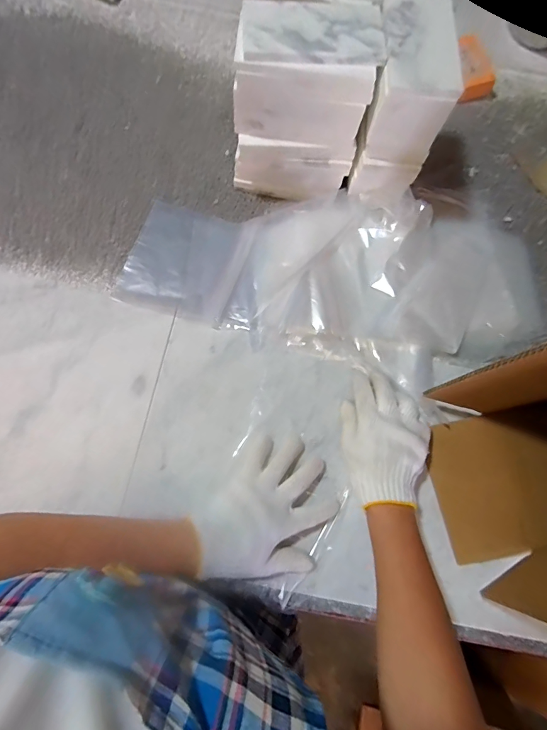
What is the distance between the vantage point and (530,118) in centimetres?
69.8

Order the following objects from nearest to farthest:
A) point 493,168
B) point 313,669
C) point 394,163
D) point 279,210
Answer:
point 394,163 → point 279,210 → point 493,168 → point 313,669

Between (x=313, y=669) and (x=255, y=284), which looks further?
(x=313, y=669)

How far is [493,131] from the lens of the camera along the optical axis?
0.676 metres

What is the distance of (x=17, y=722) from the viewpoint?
0.143 m

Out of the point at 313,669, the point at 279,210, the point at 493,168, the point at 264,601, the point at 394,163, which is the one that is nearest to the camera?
the point at 264,601

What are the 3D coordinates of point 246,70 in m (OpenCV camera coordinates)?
(-0.029, -0.315, 0.424)

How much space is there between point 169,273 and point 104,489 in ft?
0.953

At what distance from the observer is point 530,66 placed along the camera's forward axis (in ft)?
2.387

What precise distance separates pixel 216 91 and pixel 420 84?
368 mm

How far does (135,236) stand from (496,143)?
611 millimetres

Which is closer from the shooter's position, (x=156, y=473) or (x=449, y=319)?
(x=156, y=473)

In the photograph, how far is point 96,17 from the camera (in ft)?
2.245

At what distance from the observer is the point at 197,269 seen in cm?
54.1

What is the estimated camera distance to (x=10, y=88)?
2.029 feet

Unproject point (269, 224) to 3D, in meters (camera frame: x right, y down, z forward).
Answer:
(-0.006, -0.201, 0.567)

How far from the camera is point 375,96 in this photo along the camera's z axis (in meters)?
0.449

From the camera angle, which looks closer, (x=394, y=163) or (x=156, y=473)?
(x=156, y=473)

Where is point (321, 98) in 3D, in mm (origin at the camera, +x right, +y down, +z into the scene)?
(55, -304, 454)

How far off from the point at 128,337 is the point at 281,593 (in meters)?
0.359

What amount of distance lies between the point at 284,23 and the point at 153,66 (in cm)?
33.9

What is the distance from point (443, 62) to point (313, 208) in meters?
0.213

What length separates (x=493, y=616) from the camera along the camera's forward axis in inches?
17.61
